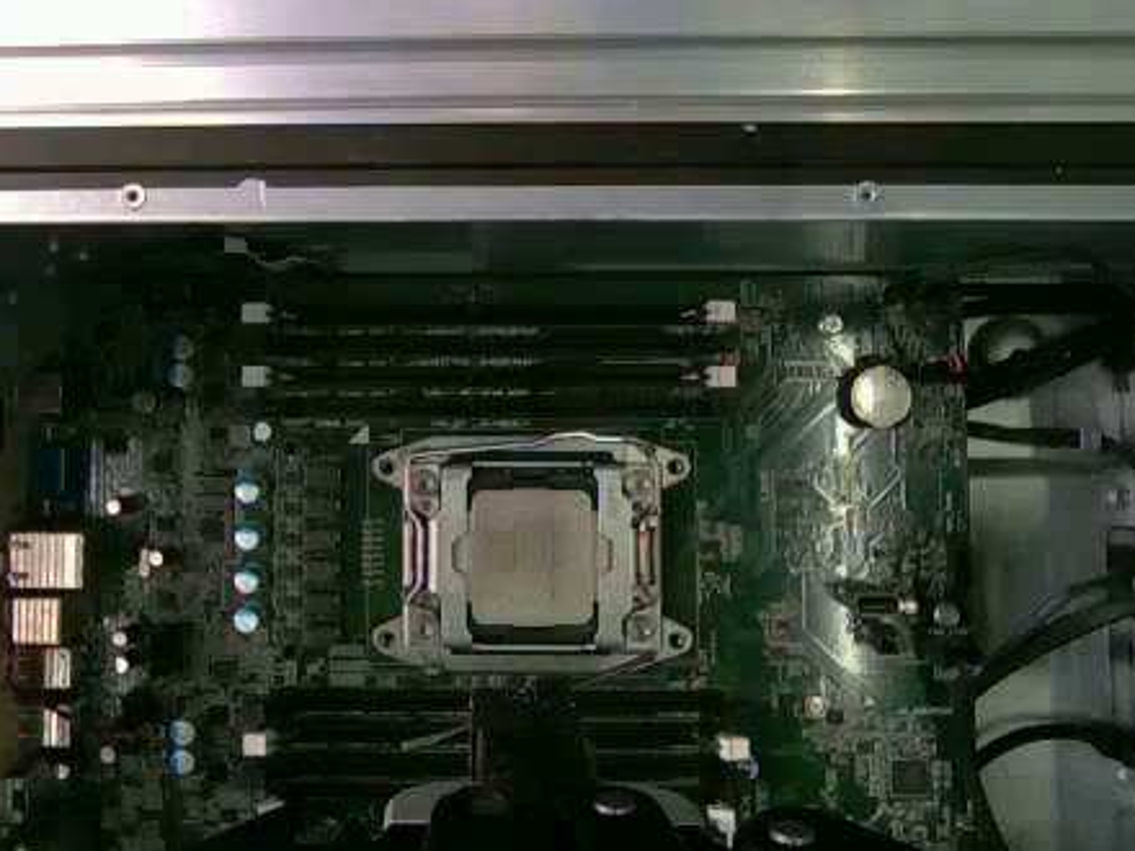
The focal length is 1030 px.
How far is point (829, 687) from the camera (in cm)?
32.6
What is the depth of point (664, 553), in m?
0.331
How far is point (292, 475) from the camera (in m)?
0.335
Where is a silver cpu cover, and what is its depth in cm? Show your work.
Pixel: (532, 532)
Edges: (403, 553), (659, 553)
Size in pixels = 659 - 403 = 256 px
Actual size ~ 8.2 cm
Distance = focal length * actual size / size in pixels = 1030 * 8.2 / 256 = 33.0 cm
